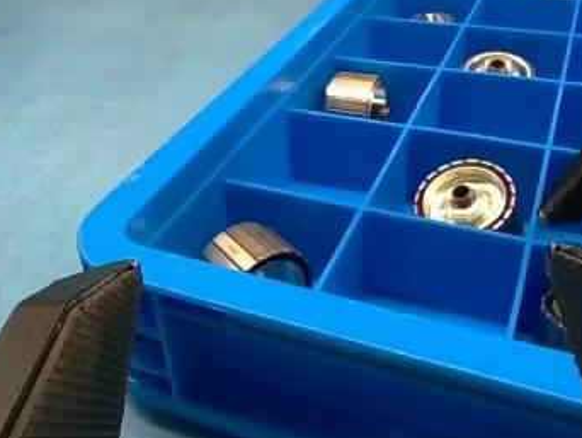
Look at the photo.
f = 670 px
1. Which is closer to the camera if you compare pixel (553, 270) and pixel (511, 120)?
1. pixel (511, 120)
2. pixel (553, 270)
2. pixel (553, 270)
2. Calculate the distance from pixel (51, 425) to pixel (553, 270).
1. 13.3 cm
2. 7.8 cm
2. 7.8 cm
3. Let me check the distance from pixel (438, 246) to pixel (371, 285).
1. 1.4 cm
2. 3.0 cm
3. 0.7 cm
4. 6.4 cm
2. 3.0 cm
4. For this image, determine the depth of pixel (188, 403).
1. 19.5 cm
2. 12.7 cm
1. 19.5 cm
5. Estimate how far from the lens pixel (451, 355) is.
1. 9.5 cm
2. 14.6 cm
2. 14.6 cm
6. Pick the nearer of pixel (371, 285) and pixel (51, 425).
1. pixel (371, 285)
2. pixel (51, 425)
2. pixel (51, 425)
